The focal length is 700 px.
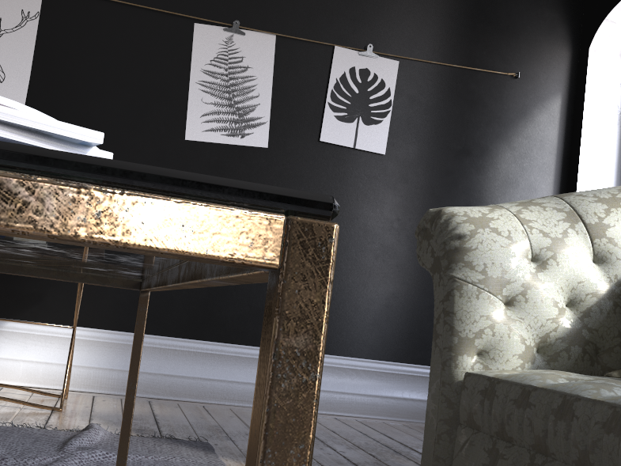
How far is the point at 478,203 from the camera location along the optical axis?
4.29m

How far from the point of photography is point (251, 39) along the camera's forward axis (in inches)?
157

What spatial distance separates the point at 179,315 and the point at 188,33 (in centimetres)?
155

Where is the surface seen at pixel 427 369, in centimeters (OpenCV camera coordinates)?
(68, 80, 411)

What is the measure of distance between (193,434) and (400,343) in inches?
65.6

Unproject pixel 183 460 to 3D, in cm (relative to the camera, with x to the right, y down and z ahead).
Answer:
(-41, 74, 223)

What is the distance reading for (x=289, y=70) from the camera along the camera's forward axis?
4.03 m

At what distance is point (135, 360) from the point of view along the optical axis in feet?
5.38

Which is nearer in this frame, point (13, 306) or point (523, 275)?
point (523, 275)

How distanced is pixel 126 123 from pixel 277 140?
2.74 feet

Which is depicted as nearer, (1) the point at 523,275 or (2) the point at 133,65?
(1) the point at 523,275

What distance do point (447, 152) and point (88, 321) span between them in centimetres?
229

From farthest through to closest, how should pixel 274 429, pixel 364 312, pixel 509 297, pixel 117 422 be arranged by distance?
pixel 364 312 → pixel 117 422 → pixel 509 297 → pixel 274 429

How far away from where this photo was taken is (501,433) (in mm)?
1813

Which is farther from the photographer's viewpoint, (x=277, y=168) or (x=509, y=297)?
(x=277, y=168)

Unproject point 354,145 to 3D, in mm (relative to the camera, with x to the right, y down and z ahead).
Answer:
(254, -506, 4090)

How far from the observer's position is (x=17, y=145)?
0.27m

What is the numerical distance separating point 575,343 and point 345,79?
7.73 feet

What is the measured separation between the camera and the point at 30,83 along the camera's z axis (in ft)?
11.9

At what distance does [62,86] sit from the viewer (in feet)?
12.1

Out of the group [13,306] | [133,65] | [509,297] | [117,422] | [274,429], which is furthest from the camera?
[133,65]

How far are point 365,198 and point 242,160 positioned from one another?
747mm

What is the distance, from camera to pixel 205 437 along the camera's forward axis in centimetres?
273
